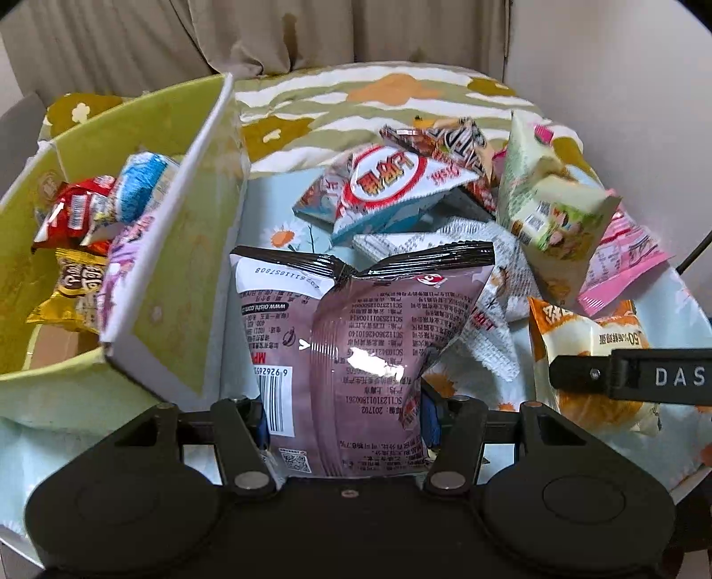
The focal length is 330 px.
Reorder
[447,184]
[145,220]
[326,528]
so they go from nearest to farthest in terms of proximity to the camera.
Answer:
[326,528] < [145,220] < [447,184]

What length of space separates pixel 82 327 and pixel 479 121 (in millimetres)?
927

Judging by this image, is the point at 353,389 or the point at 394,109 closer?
the point at 353,389

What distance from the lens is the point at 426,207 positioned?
22.7 centimetres

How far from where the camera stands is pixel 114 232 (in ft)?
0.738

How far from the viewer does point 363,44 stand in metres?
1.060

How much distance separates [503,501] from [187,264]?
17.3 centimetres

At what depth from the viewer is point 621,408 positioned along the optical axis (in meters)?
0.126

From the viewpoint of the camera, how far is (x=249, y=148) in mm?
730

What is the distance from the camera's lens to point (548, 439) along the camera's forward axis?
8.0 centimetres

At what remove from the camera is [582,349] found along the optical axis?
0.146 m

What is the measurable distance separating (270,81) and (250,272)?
3.583ft

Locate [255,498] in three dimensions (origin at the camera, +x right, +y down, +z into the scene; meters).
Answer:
(-0.018, 0.037, 0.055)

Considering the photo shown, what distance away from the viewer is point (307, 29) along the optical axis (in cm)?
90.7

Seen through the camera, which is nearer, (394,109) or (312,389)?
(312,389)

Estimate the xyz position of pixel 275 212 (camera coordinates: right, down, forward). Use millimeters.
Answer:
(-72, -93, 307)

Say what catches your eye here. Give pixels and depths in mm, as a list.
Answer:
- glossy mauve snack bag (365, 320): 116 mm
- red-and-white pack (382, 182): 213 mm
- green box (111, 116): 250 mm

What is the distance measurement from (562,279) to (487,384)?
0.095 m
